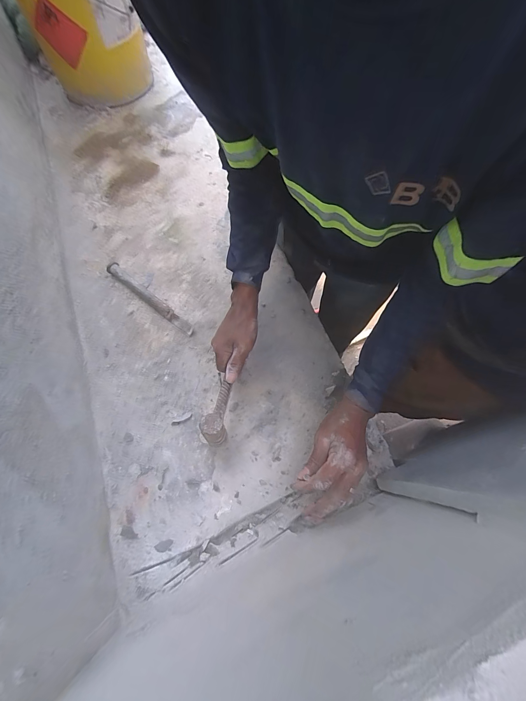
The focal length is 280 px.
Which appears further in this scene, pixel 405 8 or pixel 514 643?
pixel 405 8

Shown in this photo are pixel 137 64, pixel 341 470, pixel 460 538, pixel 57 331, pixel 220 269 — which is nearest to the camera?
pixel 460 538

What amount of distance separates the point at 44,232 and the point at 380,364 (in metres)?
0.671

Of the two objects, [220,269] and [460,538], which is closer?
[460,538]

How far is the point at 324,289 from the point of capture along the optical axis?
30.93 inches

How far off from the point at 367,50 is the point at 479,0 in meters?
0.057

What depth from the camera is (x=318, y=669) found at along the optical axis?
0.538ft

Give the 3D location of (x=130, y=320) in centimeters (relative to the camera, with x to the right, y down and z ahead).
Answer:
(-27.2, -6.2, 58.0)

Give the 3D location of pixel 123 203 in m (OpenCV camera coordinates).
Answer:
(-0.342, -0.361, 0.691)

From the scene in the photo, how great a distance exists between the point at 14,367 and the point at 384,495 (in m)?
0.541

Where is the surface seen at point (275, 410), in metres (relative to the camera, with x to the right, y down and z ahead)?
(0.023, 0.111, 0.520)

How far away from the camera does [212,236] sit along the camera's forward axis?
668 millimetres

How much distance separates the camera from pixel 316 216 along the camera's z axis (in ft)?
1.242

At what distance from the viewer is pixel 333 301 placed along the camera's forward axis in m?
0.722

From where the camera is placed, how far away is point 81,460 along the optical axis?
41.1cm

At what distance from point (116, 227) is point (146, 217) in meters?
0.074

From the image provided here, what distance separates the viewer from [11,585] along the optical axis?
0.815ft

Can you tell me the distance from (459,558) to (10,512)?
395mm

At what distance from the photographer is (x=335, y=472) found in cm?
35.6

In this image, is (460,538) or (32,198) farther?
(32,198)

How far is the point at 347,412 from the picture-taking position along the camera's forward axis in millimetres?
401

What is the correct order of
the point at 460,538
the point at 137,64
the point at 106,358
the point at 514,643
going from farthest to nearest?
the point at 137,64
the point at 106,358
the point at 460,538
the point at 514,643

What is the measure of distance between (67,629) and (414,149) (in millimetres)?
543
